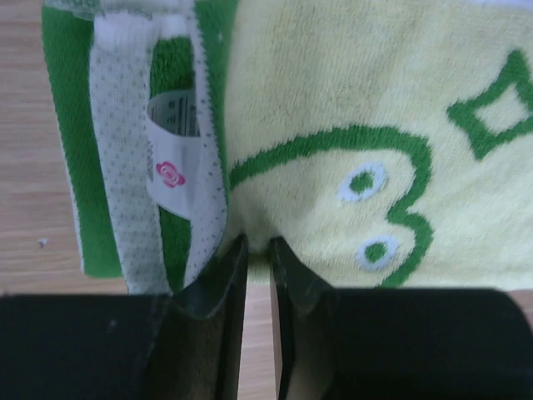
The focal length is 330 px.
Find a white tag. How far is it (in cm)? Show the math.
Location: (172, 135)
Endpoints: (173, 91), (173, 212)
Apparent size = 212 - 91 = 121 px
True size ≈ 4.2 cm
Depth = focal length · true size / apparent size = 330 · 4.2 / 121 = 11.5 cm
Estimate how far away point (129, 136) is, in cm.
10.8
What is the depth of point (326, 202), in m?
0.14
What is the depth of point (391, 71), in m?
0.11
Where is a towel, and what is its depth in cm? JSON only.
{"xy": [365, 125], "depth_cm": 12.3}
